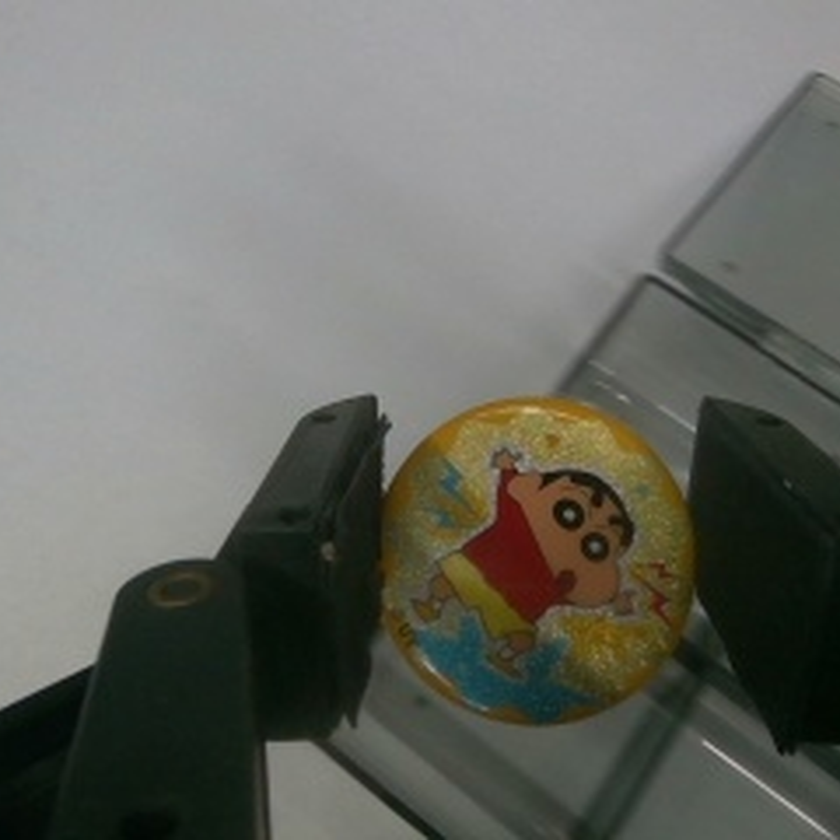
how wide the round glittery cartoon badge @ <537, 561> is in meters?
0.035

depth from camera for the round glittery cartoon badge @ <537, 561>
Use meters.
0.085

